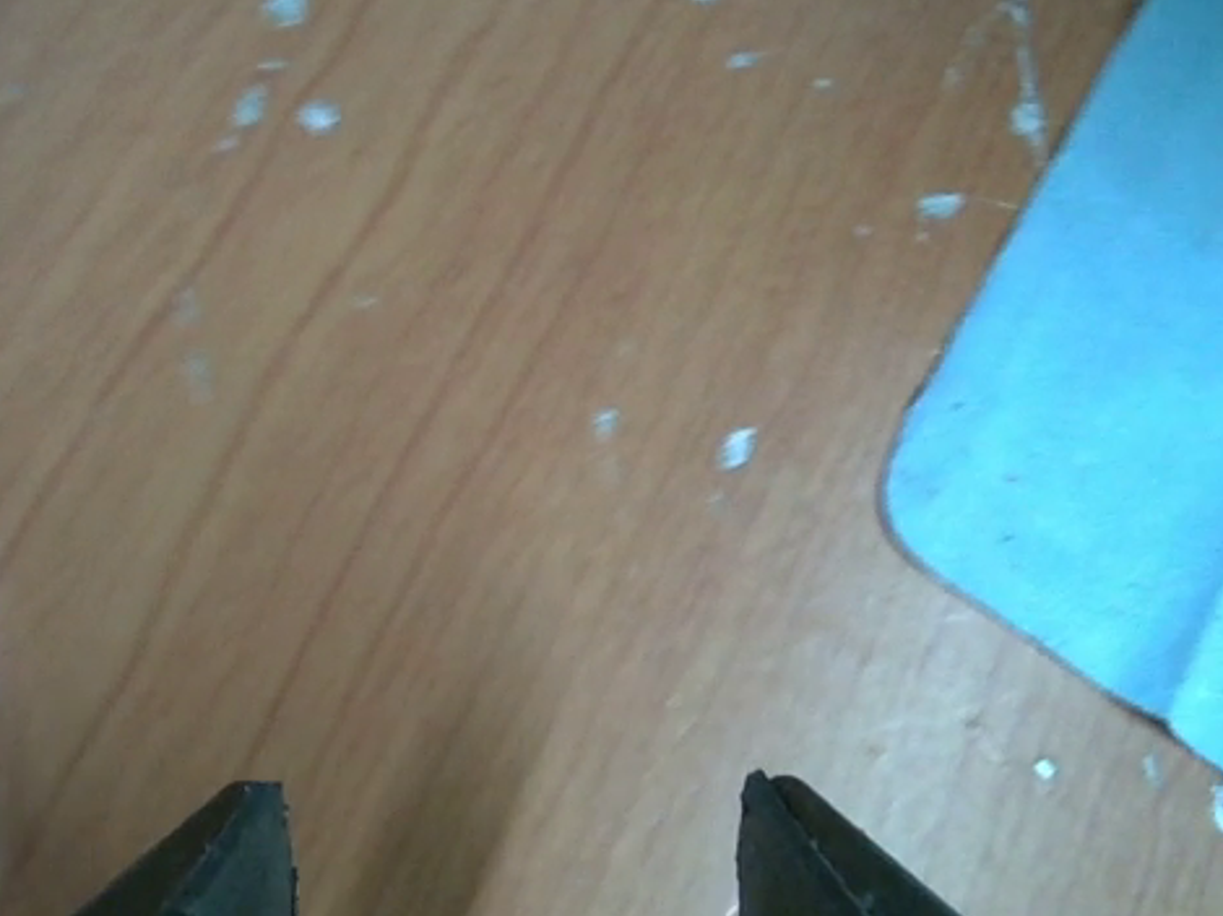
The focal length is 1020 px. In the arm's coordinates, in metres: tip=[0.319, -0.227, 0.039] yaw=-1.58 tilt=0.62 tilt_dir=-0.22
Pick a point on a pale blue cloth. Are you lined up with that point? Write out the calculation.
Pale blue cloth: pixel (1117, 467)
Going straight down, the gripper lands at: (475, 798)
Error right in the image ~ 0.092 m
Error up in the image ~ 0.044 m
Image right, in the arm's axes = (cos(yaw), sin(yaw)) = (cos(-1.58), sin(-1.58)) = (-0.009, -1.000)
Image up, in the arm's axes = (-sin(yaw), cos(yaw)) = (1.000, -0.009)
Move = error right * image right + error up * image up = 0.092 * (-0.009, -1.000) + 0.044 * (1.000, -0.009) = (0.043, -0.092) m
Goal = tip + move = (0.319, -0.227) + (0.043, -0.092) = (0.362, -0.319) m
Length of the move = sqrt(0.043**2 + (-0.092)**2) = 0.102 m
Lined up (within 0.02 m)? 0.102 >= 0.02, so no
